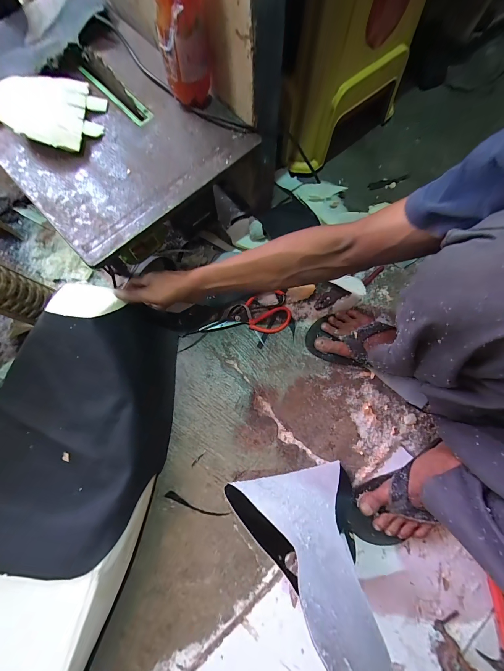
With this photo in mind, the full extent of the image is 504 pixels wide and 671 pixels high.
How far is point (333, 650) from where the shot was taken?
198mm

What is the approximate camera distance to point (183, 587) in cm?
47.8

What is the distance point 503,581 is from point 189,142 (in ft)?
2.200

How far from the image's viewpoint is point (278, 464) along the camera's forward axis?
52.9cm

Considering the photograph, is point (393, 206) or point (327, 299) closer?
point (393, 206)

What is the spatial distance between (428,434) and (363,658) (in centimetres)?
44.0

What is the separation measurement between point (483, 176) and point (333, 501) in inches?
16.76

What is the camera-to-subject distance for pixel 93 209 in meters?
0.379

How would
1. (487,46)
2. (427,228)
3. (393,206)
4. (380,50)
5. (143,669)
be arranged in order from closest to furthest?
1. (427,228)
2. (393,206)
3. (143,669)
4. (380,50)
5. (487,46)

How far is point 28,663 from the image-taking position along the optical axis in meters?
0.355

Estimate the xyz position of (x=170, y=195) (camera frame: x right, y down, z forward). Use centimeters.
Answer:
(-12.1, -20.8, 38.8)

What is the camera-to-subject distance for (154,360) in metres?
0.522

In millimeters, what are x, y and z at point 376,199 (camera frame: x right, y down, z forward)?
(325, -355, 680)

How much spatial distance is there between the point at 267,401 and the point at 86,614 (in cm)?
42.4

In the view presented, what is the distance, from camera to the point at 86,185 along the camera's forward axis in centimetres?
38.6

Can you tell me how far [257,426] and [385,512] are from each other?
0.908 feet

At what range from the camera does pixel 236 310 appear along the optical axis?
0.580m

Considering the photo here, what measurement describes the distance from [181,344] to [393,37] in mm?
827

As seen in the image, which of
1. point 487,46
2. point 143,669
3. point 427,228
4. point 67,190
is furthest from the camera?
point 487,46

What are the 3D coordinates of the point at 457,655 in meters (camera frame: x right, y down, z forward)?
(0.343, 0.536, 0.437)

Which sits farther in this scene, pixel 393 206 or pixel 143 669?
pixel 143 669

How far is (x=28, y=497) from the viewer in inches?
16.18
